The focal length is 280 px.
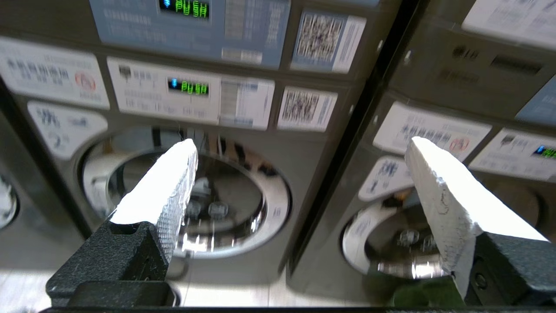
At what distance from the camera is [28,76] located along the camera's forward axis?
1.605 feet

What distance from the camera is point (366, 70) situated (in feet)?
1.663

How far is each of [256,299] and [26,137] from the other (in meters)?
0.961

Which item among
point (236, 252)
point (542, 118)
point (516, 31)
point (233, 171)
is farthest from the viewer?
point (236, 252)

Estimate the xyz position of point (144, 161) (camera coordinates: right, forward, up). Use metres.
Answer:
(-0.316, 0.657, -0.009)

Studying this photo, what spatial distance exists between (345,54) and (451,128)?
0.840 feet

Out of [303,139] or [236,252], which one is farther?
[236,252]

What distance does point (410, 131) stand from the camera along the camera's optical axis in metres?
0.555

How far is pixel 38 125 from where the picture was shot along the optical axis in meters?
0.571

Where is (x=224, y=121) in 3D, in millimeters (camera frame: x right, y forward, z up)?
(-111, 557, 70)

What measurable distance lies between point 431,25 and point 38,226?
1166 mm

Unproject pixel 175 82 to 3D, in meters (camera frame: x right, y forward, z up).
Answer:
(-0.183, 0.490, 0.130)

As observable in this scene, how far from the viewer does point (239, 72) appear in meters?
0.479

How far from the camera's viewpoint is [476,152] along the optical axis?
22.67 inches

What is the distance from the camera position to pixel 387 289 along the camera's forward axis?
108.4 centimetres

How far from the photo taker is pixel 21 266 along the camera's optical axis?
1.059m

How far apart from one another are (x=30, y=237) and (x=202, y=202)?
0.646m

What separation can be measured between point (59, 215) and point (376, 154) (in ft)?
3.079

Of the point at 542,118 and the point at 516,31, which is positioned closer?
the point at 516,31

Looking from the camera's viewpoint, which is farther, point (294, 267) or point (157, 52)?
point (294, 267)

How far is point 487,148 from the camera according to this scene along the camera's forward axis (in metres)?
0.568

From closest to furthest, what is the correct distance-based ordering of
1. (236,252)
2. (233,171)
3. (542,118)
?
(542,118), (233,171), (236,252)

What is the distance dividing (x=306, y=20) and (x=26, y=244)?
3.798 ft
